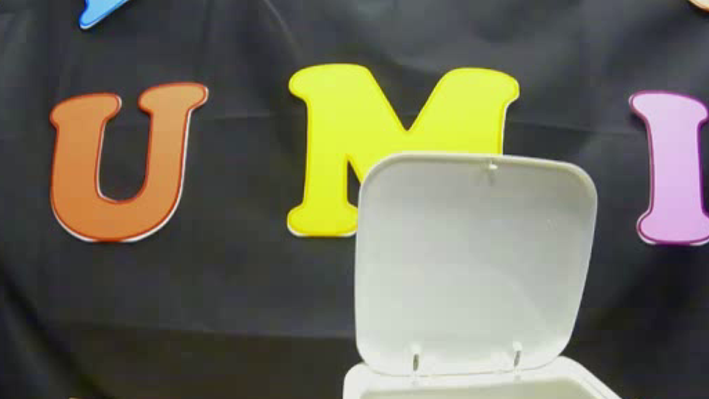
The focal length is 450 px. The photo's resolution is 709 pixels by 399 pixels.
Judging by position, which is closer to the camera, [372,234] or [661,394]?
[372,234]

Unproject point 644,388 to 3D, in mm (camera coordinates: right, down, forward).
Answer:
(487, 339, 560)

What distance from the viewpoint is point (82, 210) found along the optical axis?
2.014 feet

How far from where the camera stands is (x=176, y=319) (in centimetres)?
60.7

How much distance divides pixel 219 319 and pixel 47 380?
1.322 feet

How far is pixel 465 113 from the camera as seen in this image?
60.6cm

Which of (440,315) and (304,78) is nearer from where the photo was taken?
(440,315)

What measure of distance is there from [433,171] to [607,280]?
1.464 feet

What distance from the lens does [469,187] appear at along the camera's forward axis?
277mm

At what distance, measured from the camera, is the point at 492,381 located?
285mm

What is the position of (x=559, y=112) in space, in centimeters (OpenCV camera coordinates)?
(29.9, -16.1, 60.8)

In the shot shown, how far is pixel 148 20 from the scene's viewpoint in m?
0.642

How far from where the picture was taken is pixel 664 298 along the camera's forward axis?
1.824 feet

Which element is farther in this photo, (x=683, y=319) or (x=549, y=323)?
(x=683, y=319)

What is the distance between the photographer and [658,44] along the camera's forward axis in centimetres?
57.2

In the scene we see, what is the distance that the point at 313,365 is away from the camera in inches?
23.83

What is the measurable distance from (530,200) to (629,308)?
1.464 ft

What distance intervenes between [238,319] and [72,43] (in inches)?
24.95

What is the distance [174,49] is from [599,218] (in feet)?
2.309

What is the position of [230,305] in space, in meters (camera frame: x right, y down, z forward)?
(-0.183, 0.168, 0.606)

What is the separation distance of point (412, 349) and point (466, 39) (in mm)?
526
